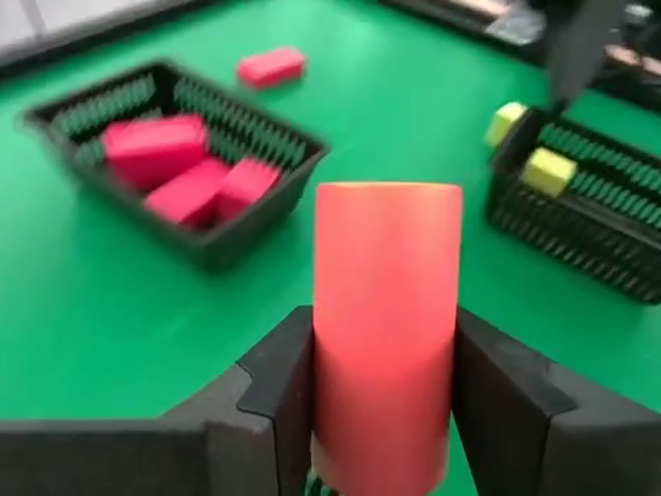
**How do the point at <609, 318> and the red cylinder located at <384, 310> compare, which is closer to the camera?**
The red cylinder located at <384, 310>.

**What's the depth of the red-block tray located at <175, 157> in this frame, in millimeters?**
I'd estimate 310 millimeters.

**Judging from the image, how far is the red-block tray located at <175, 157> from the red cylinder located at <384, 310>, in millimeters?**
Best guess: 270 millimeters.

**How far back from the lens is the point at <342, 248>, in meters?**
I'd estimate 0.081 meters.

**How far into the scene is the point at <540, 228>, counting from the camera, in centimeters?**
Roughly 31.1 centimeters from the viewpoint.

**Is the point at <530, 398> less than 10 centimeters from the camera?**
yes

